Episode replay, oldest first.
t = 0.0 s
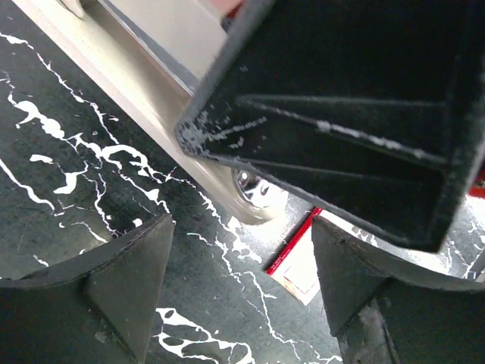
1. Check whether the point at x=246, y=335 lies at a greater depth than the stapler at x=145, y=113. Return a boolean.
true
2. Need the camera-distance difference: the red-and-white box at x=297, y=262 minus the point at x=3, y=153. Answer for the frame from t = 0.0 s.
1.9 inches
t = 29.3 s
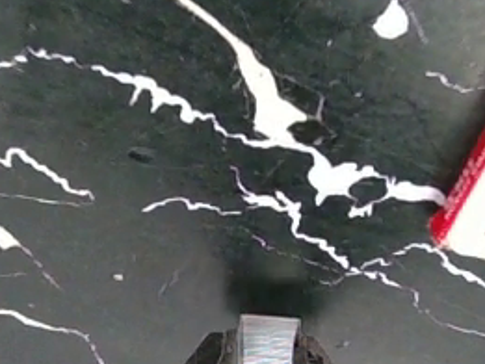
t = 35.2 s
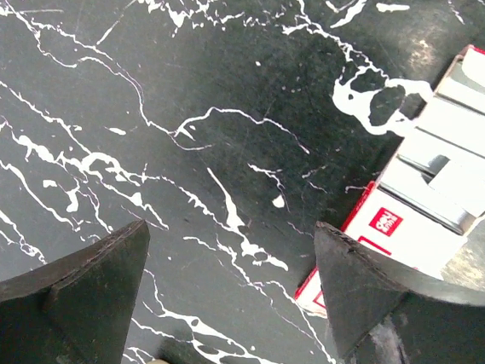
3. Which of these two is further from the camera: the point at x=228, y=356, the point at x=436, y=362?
the point at x=228, y=356
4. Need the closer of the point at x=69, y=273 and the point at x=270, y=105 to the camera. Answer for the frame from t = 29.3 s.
the point at x=270, y=105
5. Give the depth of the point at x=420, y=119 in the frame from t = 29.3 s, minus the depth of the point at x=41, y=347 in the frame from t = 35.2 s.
2.6 inches
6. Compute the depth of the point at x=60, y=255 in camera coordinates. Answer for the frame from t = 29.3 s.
6.1 inches
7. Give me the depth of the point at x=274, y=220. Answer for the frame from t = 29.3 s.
5.7 inches
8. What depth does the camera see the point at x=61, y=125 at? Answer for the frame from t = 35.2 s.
7.6 inches
